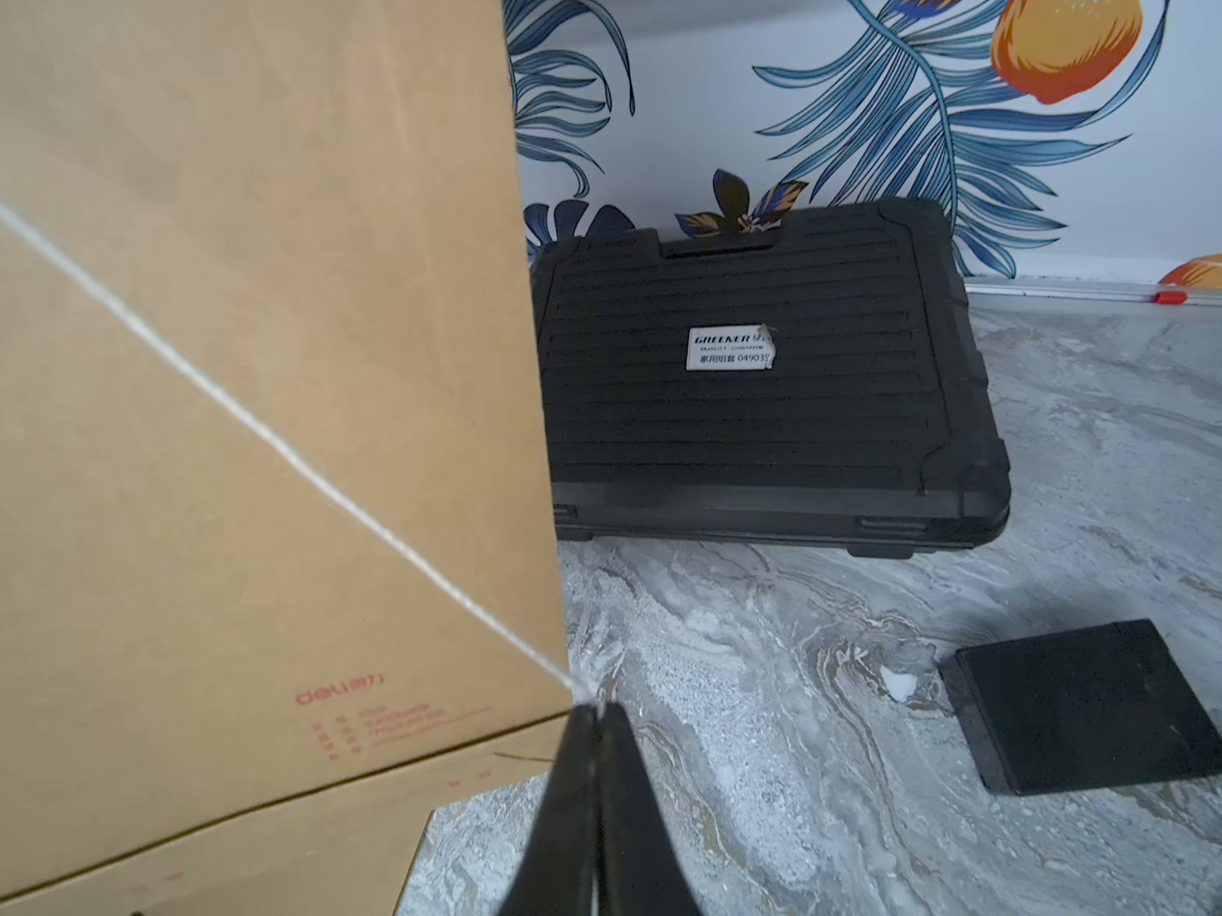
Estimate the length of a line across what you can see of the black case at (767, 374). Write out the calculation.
Real size ≈ 26.1 cm
Edge pixels: (750, 234), (788, 543)
Size in the image = √((788 − 750)² + (543 − 234)²) = 311 px
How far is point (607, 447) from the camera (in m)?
0.407
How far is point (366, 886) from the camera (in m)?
0.364
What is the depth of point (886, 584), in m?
0.380
